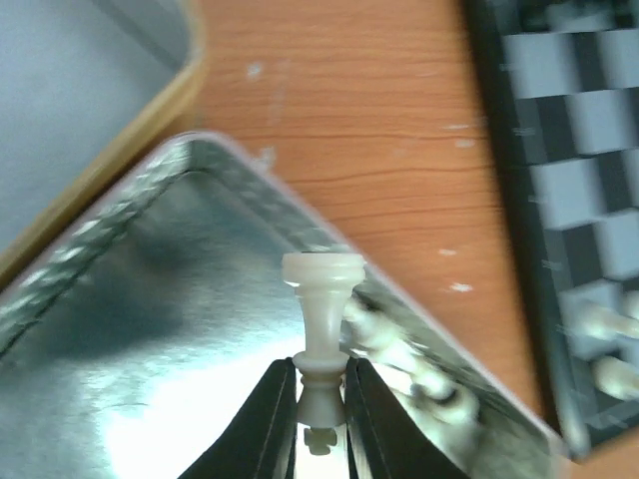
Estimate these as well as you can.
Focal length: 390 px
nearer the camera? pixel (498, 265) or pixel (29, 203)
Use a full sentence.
Between pixel (498, 265) and pixel (29, 203), the one that comes first in depth is pixel (29, 203).
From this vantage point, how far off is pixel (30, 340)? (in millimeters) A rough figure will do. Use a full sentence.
Looking through the camera, pixel (30, 340) is about 130mm away.
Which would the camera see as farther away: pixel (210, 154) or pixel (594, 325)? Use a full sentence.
Of pixel (210, 154) and pixel (594, 325), the one with the larger depth is pixel (594, 325).
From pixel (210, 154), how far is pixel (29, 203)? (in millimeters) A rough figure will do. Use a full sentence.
Pixel (210, 154) and pixel (29, 203) are 67mm apart.
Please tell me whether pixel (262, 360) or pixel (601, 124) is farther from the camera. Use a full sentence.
When pixel (262, 360) and pixel (601, 124) are compared by camera distance, the farther is pixel (601, 124).
